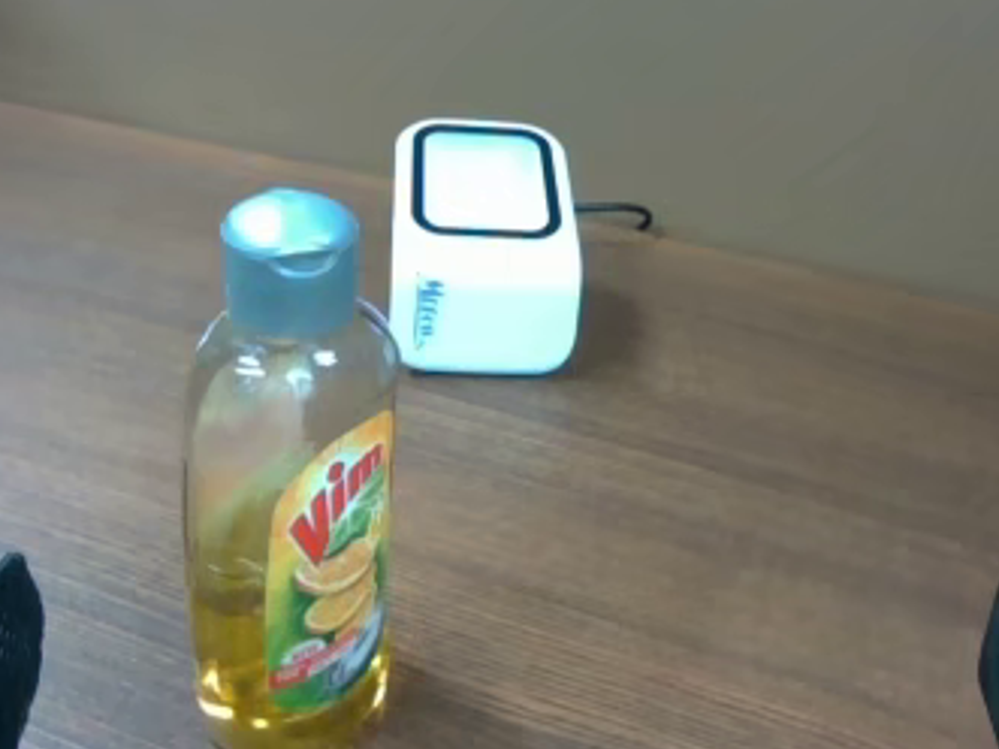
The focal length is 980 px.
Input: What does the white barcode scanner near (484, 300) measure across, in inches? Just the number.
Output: 3.4
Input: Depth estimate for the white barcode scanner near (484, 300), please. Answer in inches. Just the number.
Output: 17.9
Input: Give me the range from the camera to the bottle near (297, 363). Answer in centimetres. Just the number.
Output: 22.9
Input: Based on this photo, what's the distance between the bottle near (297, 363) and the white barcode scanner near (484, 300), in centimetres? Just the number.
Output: 22.9
